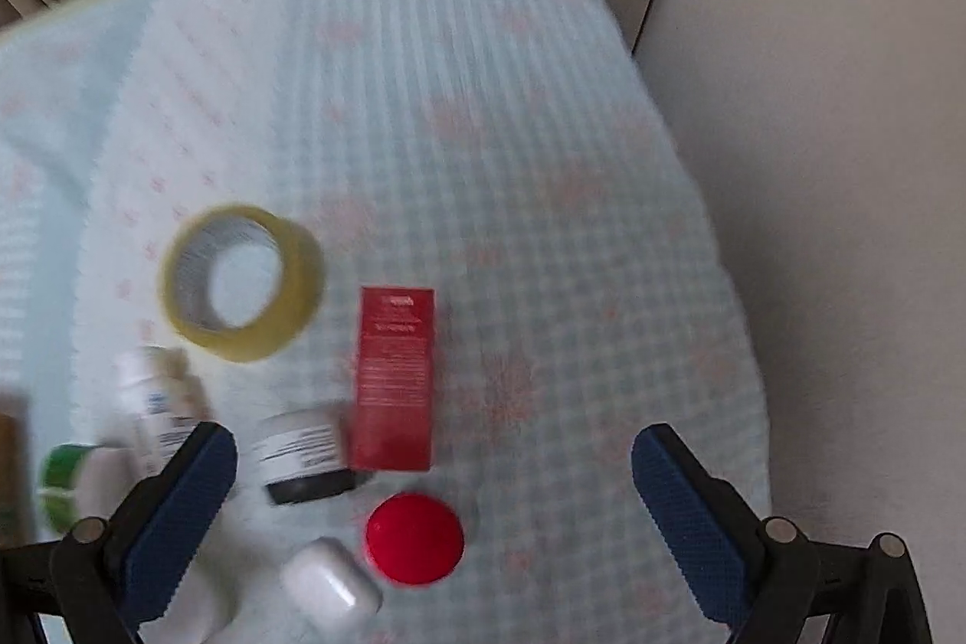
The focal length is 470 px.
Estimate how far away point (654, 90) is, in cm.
55.6
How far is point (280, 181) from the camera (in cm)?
31.0
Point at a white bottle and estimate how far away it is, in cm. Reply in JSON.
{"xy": [159, 402], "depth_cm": 23.0}
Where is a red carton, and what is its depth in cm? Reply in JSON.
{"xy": [389, 436], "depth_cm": 22.8}
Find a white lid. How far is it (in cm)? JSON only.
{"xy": [334, 593], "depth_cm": 21.6}
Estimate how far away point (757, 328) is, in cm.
40.9
